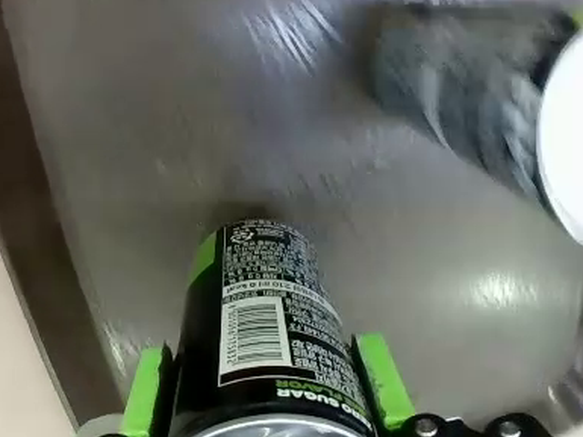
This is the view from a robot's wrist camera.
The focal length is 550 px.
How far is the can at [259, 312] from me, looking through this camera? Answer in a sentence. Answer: Relative to the camera, the can at [259, 312] sits at a depth of 14.7 centimetres.
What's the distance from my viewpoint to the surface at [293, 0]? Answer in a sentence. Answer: The estimated depth of the surface at [293, 0] from the camera is 19.2 centimetres.
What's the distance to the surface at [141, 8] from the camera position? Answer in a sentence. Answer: Measured from the camera, the surface at [141, 8] is 18.4 centimetres away.
